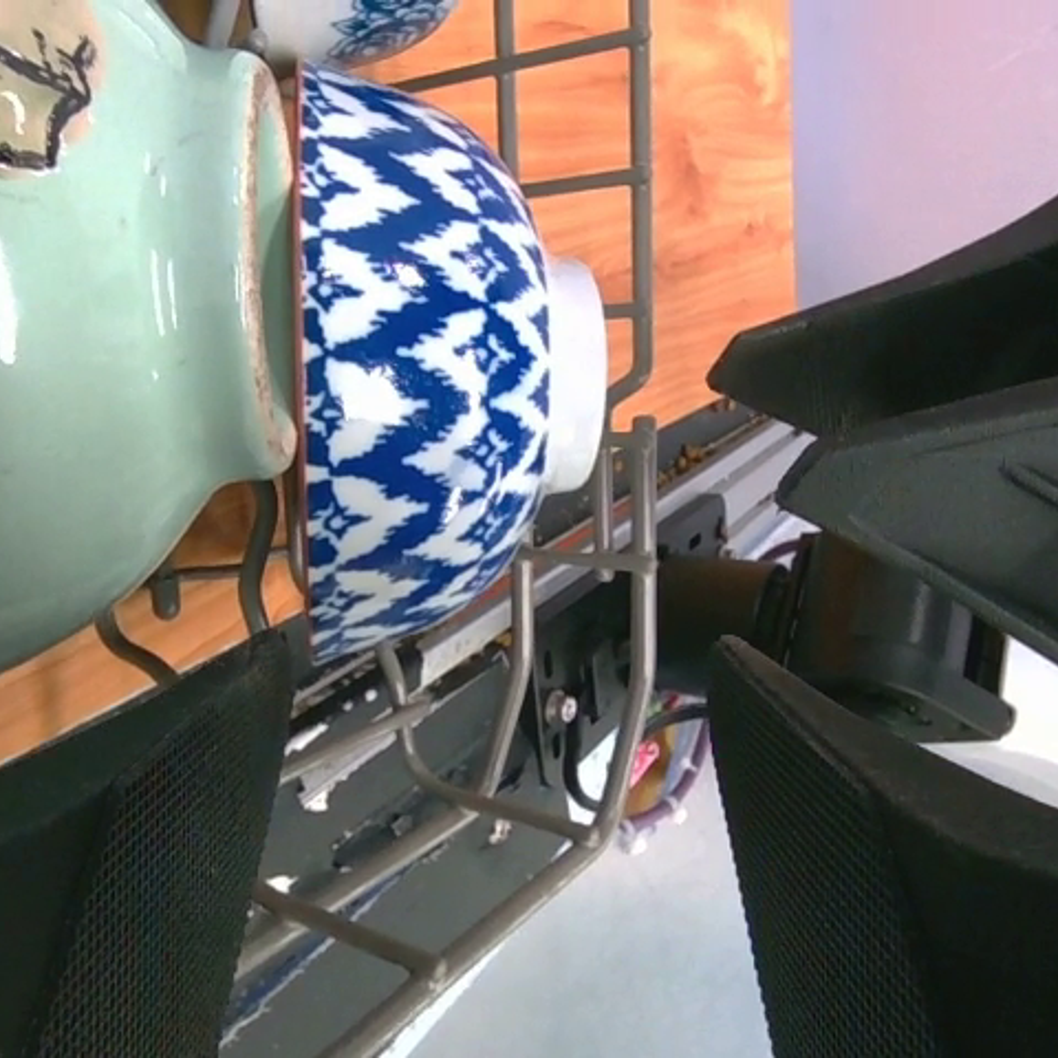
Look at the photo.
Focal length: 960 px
In real life, the blue zigzag bowl at <430, 468> is about 86mm long.
